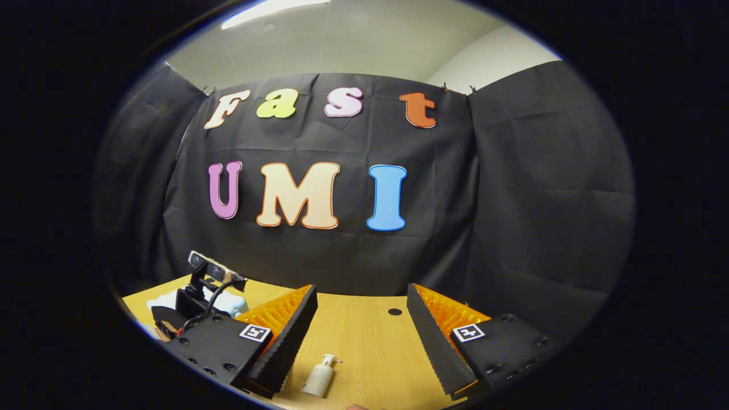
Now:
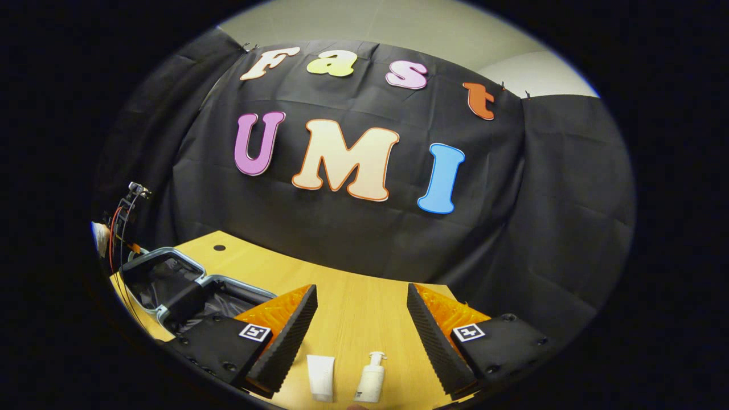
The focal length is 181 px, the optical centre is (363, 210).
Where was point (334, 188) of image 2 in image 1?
[290, 222]
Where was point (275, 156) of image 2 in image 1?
[241, 201]
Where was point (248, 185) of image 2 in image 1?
[224, 227]
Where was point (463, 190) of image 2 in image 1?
[412, 203]
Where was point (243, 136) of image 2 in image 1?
[214, 185]
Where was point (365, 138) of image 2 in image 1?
[310, 174]
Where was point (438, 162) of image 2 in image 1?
[380, 183]
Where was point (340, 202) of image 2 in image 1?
[299, 233]
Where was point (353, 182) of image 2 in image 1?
[306, 215]
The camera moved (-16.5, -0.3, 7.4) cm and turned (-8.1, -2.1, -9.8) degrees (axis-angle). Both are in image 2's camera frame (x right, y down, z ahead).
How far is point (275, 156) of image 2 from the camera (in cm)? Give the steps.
Match in image 1: (241, 201)
Lens distortion: too large to triangulate
Depth by eye ≈ 61.5 cm
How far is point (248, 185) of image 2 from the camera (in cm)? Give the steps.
Match in image 1: (224, 227)
Lens distortion: too large to triangulate
Depth by eye ≈ 63.5 cm
